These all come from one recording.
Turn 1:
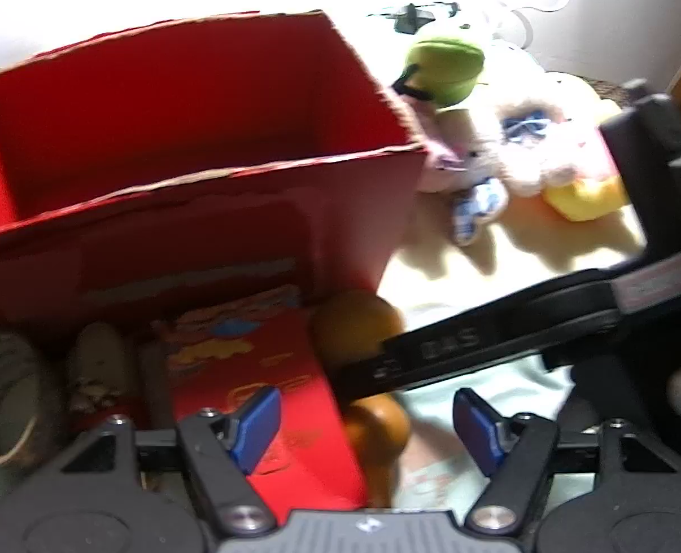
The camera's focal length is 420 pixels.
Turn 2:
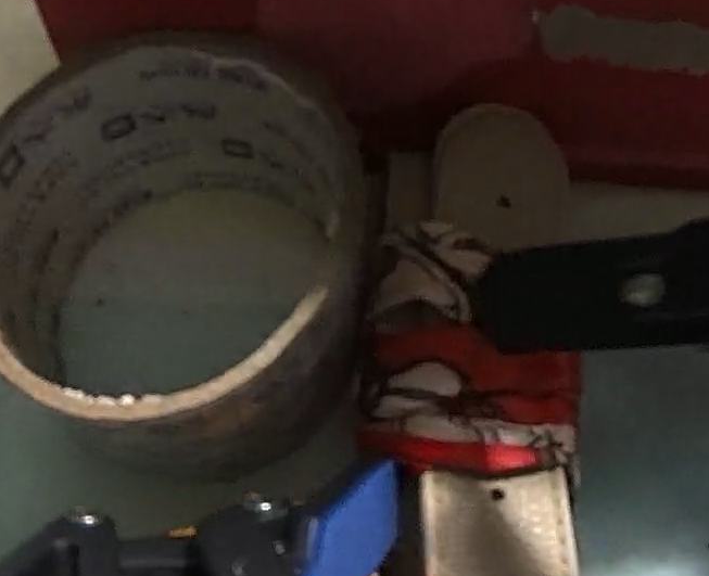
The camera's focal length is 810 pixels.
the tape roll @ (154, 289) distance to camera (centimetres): 20.7
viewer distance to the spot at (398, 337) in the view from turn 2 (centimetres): 16.3
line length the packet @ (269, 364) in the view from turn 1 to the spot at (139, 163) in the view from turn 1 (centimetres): 25.0
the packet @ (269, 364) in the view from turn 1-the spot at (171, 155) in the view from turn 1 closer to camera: packet @ (269, 364) in the view from turn 1
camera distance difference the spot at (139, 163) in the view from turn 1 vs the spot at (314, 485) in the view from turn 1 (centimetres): 16.5
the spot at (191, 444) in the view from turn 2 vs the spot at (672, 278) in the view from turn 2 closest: spot at (672, 278) in the view from turn 2
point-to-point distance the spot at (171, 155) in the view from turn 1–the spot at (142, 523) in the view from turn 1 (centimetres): 36.5
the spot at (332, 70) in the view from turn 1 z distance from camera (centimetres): 30.3
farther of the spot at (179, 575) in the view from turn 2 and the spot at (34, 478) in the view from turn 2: spot at (34, 478) in the view from turn 2
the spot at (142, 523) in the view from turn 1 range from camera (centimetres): 5.3
